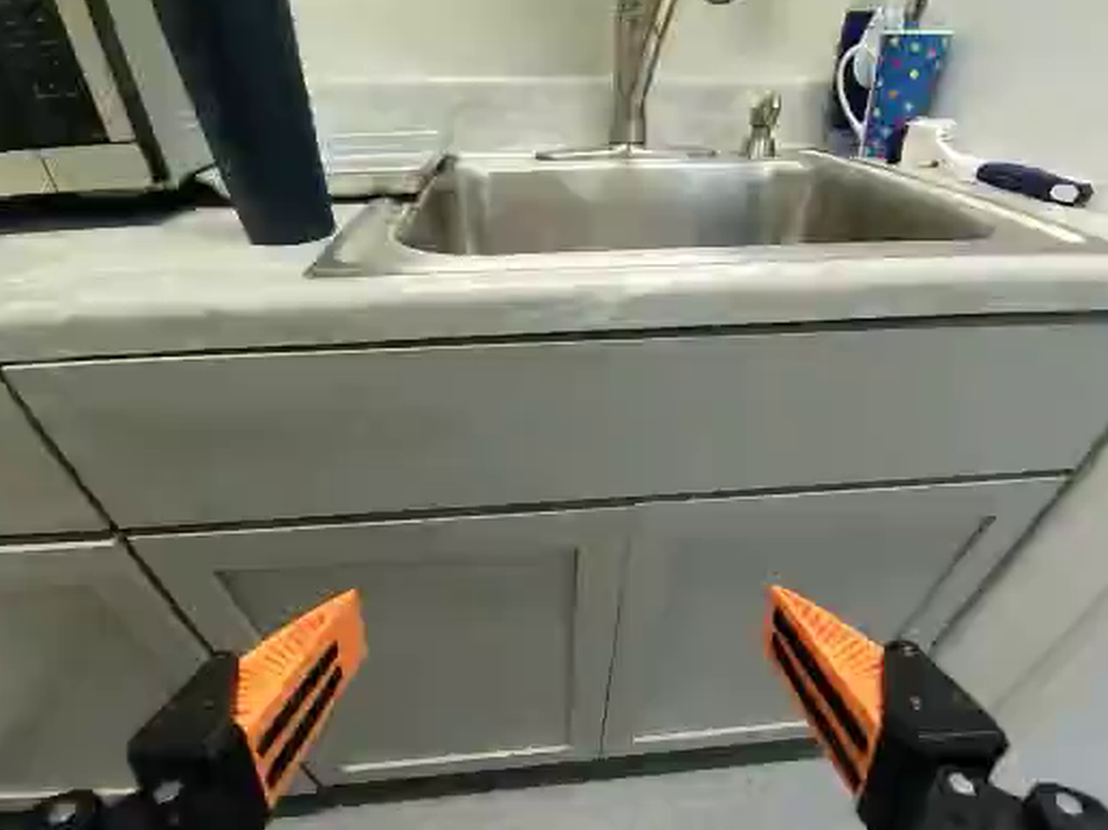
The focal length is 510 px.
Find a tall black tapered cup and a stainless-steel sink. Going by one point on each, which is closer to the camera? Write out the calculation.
Tall black tapered cup: pixel (250, 104), depth ≈ 35.2 cm
Stainless-steel sink: pixel (627, 207), depth ≈ 72.9 cm
Compare the depths: 35.2 < 72.9
Closer: tall black tapered cup
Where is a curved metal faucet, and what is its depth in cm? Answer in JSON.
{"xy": [644, 50], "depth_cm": 62.6}
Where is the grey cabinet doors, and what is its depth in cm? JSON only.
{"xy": [422, 631], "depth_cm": 53.5}
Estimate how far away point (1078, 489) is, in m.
0.52
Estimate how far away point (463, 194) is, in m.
0.69
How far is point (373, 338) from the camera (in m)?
0.35
